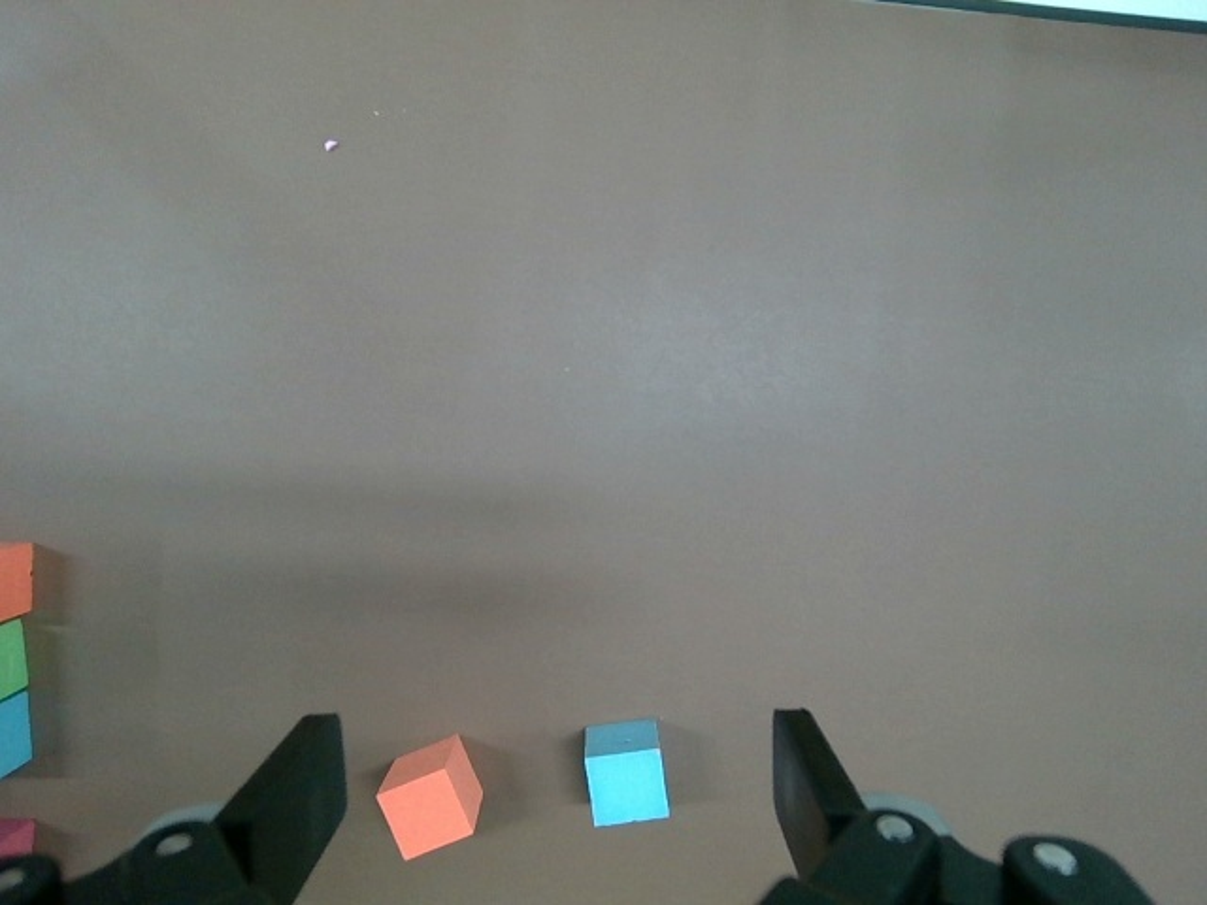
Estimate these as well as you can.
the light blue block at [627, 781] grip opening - 0.062 m
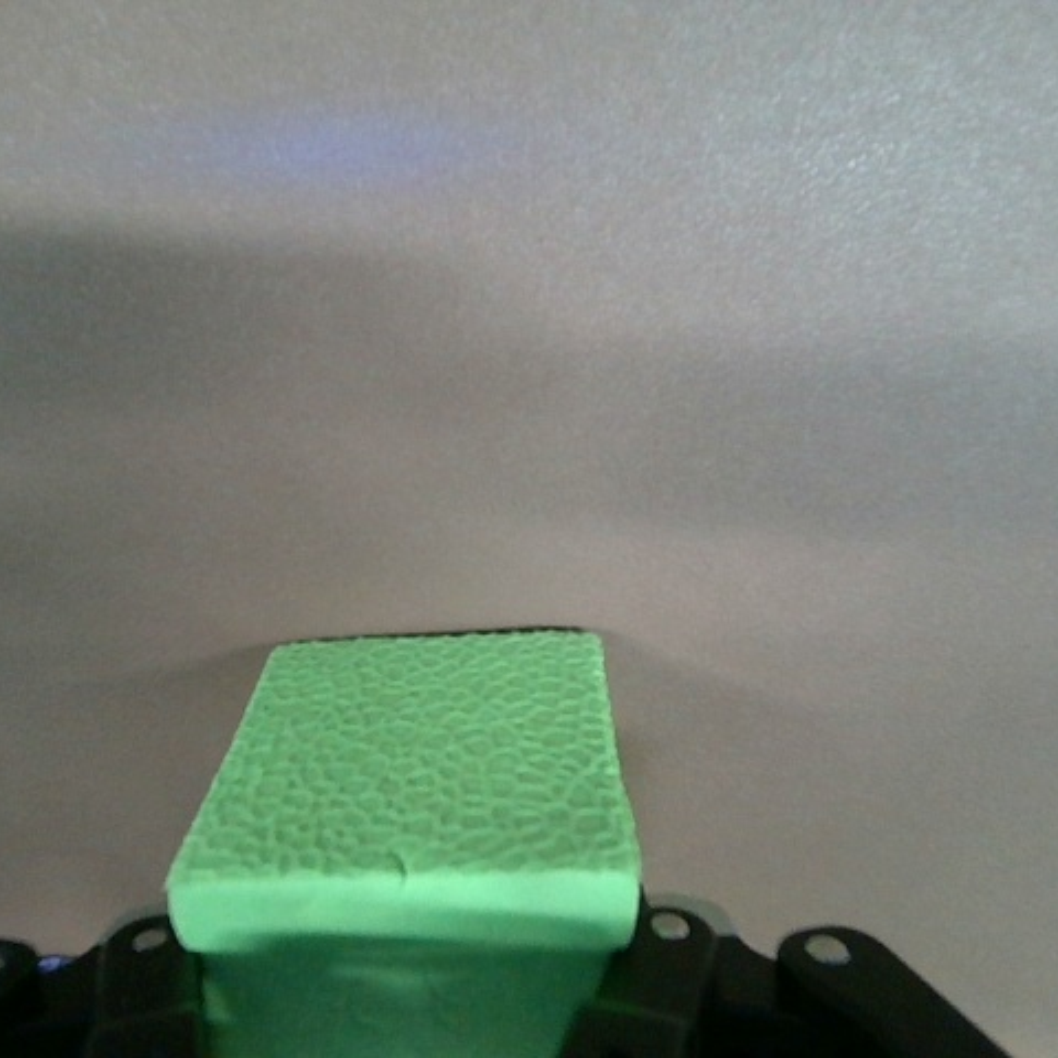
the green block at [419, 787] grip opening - 0.056 m
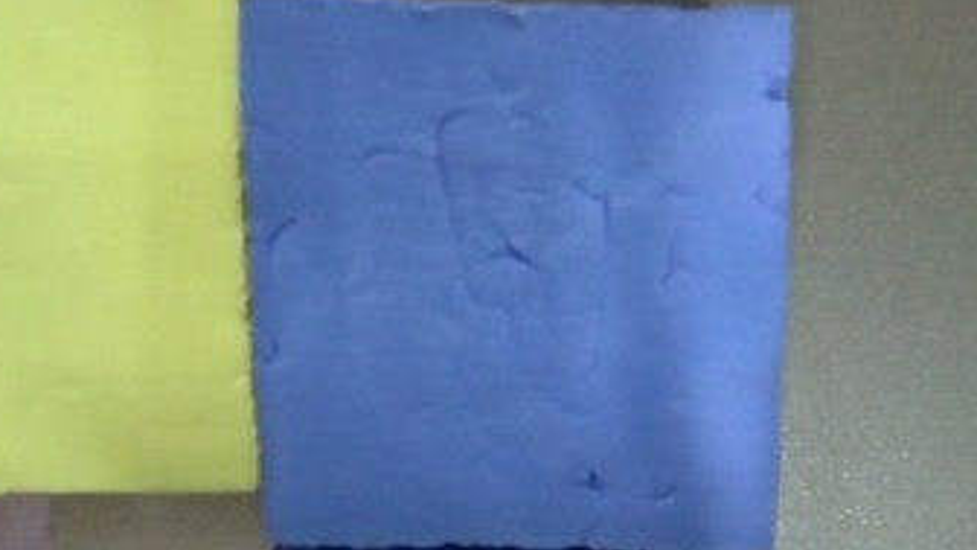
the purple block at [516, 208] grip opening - 0.058 m
